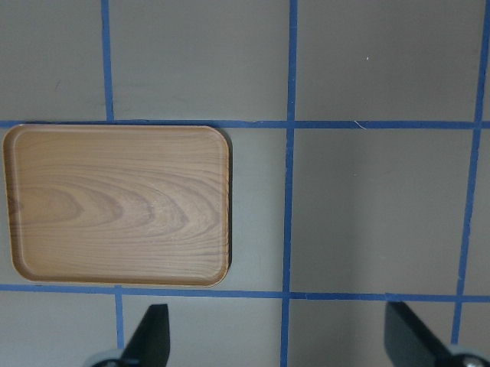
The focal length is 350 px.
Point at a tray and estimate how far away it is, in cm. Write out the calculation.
Pixel: (115, 204)
Edge pixels: (8, 204), (227, 206)
Apparent size = sqrt((227 - 8)^2 + (206 - 204)^2) = 219 px
Physical size: about 30.9 cm
Distance = focal length * physical size / apparent size = 350 * 30.9 / 219 = 49.4 cm
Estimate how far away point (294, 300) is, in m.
0.506
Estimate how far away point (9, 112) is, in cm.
48.2
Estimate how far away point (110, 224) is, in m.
0.499
